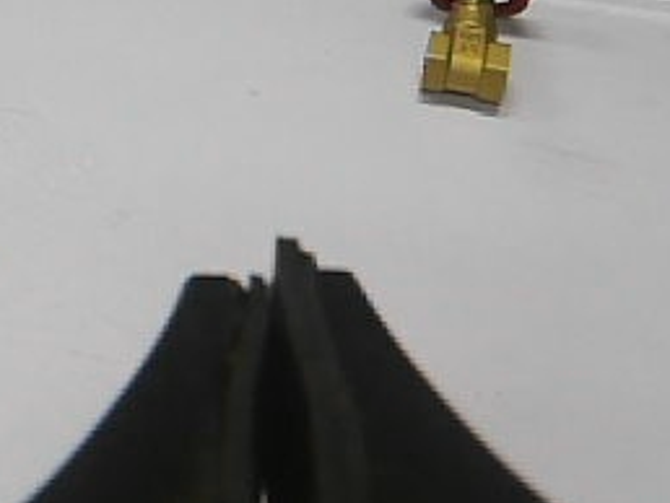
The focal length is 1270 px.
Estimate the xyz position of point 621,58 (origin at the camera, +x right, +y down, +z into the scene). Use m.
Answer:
(0.124, -0.084, 0.554)

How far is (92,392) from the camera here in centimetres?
40.1

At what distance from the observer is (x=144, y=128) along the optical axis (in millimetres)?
491

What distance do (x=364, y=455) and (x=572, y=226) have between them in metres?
0.398

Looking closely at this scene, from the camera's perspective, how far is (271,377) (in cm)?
12.3

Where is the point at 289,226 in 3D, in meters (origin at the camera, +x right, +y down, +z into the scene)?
(-0.016, -0.009, 0.462)

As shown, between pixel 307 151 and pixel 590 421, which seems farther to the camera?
pixel 307 151

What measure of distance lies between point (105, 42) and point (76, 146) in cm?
6.8

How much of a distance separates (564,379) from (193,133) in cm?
16.8

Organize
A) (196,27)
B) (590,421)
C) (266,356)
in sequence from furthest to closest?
(196,27)
(590,421)
(266,356)

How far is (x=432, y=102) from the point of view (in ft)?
1.708

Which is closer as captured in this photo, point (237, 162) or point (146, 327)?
point (146, 327)

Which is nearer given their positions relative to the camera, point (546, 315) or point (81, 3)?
point (546, 315)

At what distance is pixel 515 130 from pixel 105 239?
0.173 metres

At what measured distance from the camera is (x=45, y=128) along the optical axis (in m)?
0.485

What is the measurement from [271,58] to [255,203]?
88mm

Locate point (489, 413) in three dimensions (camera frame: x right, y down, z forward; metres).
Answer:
(0.048, 0.050, 0.414)

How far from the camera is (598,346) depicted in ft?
1.436

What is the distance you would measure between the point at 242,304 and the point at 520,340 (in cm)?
32.3

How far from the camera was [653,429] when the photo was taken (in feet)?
1.364

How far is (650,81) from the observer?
1.791 feet

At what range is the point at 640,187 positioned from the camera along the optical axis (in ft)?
1.630

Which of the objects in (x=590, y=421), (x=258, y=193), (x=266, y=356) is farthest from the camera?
(x=258, y=193)
